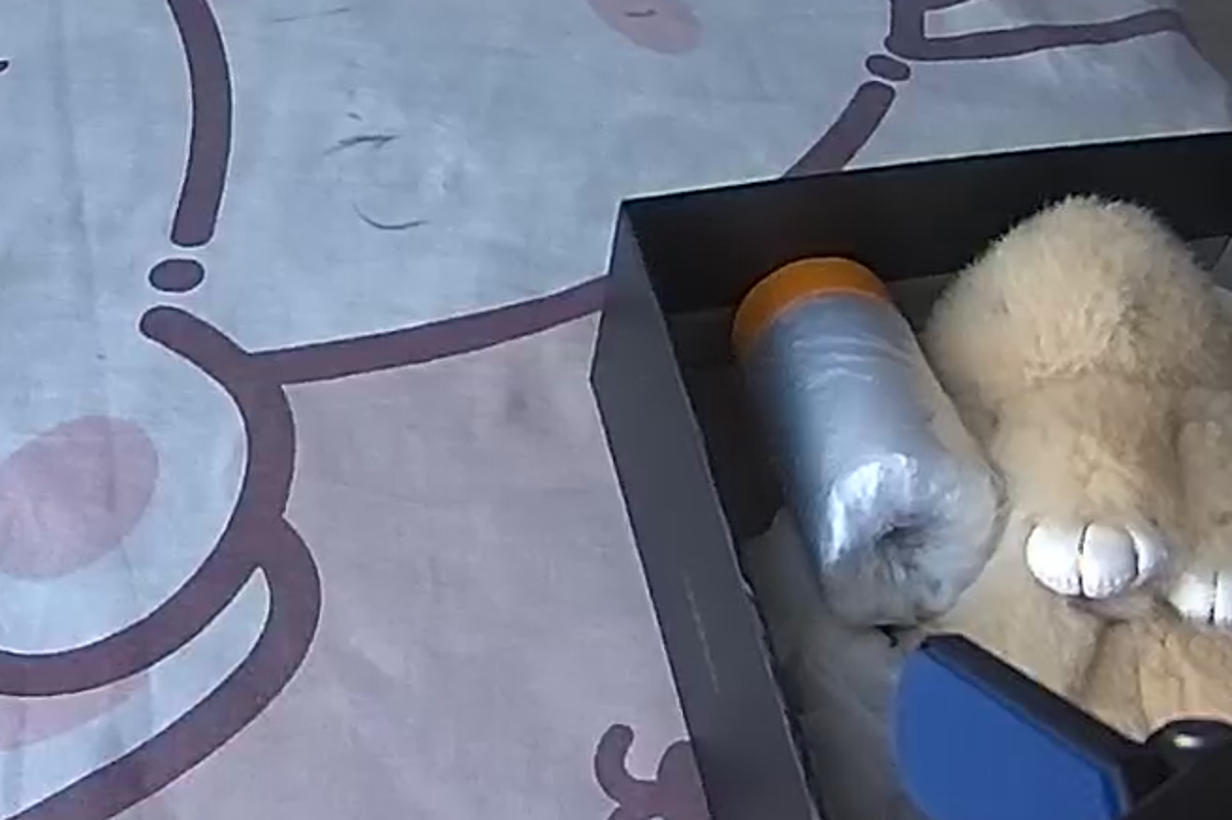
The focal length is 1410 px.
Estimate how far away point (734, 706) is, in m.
0.270
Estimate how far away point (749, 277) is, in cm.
33.9
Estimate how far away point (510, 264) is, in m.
0.388
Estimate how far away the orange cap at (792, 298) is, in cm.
34.8
